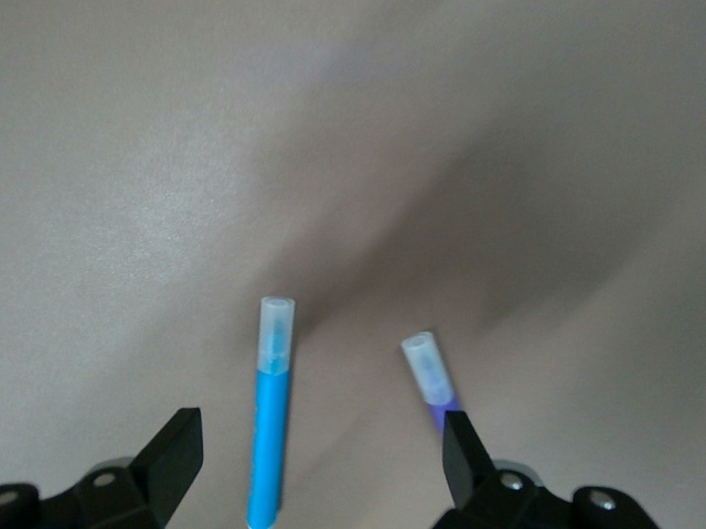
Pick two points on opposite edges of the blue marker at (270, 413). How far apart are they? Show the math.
True size ~ 1.6 cm
Endpoints: (255, 412), (285, 414)
Size in pixels = sqrt((285 - 255)**2 + (414 - 412)**2) = 30 px
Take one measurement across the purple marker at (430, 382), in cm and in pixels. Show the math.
True size ~ 1.5 cm
Endpoints: (420, 387), (447, 375)
Size in pixels = sqrt((447 - 420)**2 + (387 - 375)**2) = 30 px
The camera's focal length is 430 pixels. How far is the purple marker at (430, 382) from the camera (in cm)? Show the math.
Depth = focal length * true size / size in pixels = 430 * 1.5 / 30 = 21.5 cm
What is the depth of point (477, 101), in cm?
19.2
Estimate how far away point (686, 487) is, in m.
0.255
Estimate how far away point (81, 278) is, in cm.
19.7
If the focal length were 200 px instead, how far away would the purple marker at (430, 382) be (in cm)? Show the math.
Depth = focal length * true size / size in pixels = 200 * 1.5 / 30 = 10.0 cm
